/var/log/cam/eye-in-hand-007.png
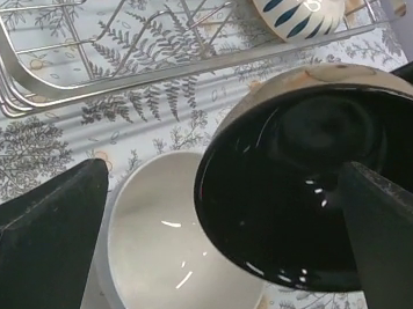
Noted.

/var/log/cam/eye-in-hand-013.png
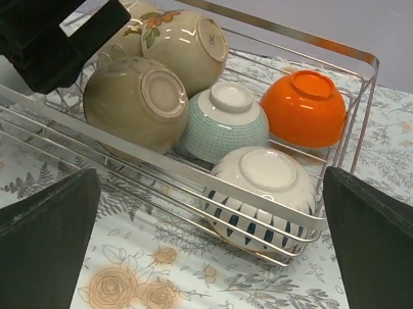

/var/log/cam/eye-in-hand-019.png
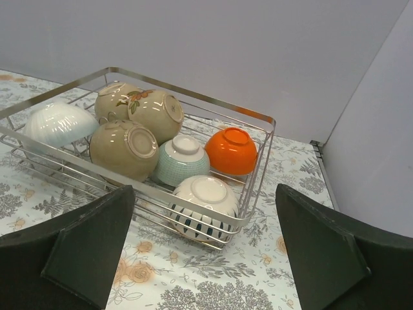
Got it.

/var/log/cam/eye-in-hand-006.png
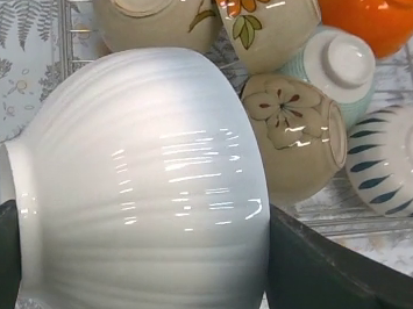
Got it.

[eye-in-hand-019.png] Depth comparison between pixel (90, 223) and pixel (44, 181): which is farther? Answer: Pixel (44, 181)
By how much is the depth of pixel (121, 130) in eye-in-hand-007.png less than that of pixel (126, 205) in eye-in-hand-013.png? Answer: 76 mm
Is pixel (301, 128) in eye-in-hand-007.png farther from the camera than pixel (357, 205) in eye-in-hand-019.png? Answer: No
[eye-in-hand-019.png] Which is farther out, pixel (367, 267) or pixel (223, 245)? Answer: Pixel (223, 245)
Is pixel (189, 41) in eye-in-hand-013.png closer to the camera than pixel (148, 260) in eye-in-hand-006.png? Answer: No
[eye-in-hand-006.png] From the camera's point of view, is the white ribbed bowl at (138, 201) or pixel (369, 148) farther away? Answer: Pixel (369, 148)
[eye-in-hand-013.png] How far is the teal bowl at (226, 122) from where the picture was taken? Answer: Roughly 431 mm
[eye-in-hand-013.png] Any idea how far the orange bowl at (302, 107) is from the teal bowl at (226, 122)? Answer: Roughly 102 mm
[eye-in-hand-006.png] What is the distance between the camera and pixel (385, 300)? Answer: Roughly 76 mm
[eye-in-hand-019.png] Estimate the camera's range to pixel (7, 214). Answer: Roughly 370 mm
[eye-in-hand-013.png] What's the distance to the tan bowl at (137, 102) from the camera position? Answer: Roughly 369 mm
